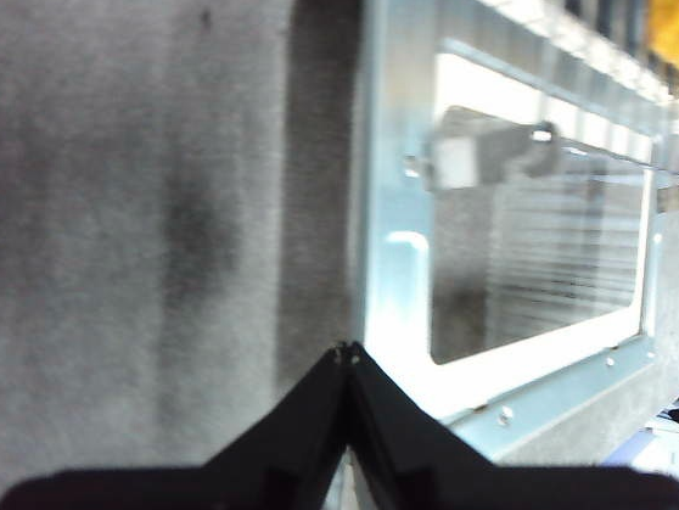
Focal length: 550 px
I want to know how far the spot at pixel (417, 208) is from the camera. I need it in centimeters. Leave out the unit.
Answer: 16.8
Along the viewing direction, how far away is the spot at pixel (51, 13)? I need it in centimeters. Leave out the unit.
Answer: 13.1
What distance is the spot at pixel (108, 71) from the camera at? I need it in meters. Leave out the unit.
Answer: 0.141
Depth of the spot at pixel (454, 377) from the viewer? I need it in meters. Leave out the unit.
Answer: 0.205
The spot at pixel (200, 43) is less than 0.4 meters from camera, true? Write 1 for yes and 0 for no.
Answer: 1
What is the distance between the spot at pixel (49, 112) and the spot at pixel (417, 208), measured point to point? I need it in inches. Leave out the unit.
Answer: 4.0
